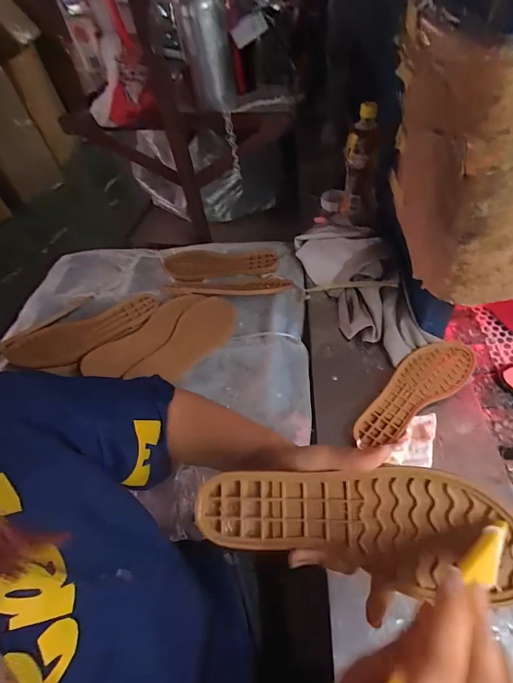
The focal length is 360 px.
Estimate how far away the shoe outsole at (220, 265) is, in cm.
73.0
